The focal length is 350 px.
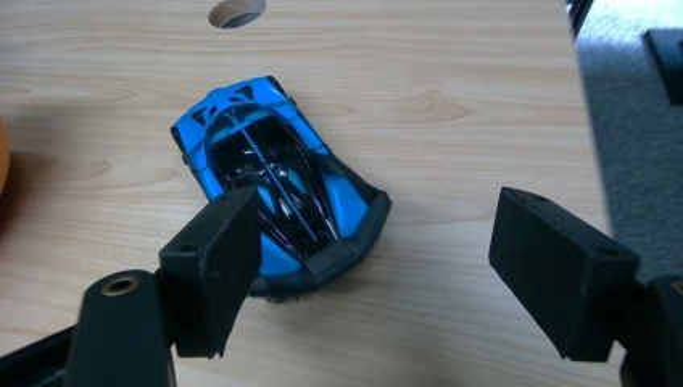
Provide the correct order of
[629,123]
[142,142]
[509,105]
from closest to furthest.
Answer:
[509,105], [142,142], [629,123]

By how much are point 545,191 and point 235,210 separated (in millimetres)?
150

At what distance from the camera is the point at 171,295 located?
0.226 feet

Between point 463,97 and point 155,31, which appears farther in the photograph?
point 155,31

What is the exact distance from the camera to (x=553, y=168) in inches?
6.88

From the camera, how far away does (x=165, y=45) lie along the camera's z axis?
0.280m

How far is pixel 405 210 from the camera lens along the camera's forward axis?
174 mm

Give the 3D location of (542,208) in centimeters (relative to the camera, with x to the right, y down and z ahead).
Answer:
(4.9, 0.4, 8.5)

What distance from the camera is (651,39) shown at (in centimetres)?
100.5

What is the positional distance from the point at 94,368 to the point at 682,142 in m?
1.167

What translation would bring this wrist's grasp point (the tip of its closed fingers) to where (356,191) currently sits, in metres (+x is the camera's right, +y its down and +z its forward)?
(-0.002, -0.007, 0.035)

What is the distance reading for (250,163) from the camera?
0.162 metres

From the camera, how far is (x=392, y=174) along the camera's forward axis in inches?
7.31

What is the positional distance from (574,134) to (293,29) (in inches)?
7.99

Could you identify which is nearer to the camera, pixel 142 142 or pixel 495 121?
pixel 495 121

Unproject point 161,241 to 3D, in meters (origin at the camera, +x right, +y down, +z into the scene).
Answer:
(-0.094, 0.025, 0.184)

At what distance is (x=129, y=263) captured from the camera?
0.179m

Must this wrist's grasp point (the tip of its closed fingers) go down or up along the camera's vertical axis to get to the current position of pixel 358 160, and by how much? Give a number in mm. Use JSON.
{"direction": "up", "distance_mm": 25}

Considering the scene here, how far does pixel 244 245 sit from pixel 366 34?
212mm

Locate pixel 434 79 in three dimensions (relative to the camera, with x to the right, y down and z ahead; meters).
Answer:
(0.058, -0.071, 0.219)

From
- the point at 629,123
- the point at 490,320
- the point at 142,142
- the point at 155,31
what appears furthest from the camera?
the point at 629,123

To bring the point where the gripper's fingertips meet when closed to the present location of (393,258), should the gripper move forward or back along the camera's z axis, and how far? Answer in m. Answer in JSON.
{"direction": "forward", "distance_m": 0.049}

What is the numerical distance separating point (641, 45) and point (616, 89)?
20.3 centimetres

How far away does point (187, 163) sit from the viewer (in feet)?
0.603

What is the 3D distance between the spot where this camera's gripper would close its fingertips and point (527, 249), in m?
0.046

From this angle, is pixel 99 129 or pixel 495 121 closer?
pixel 495 121

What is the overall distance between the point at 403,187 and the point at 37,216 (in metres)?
0.213
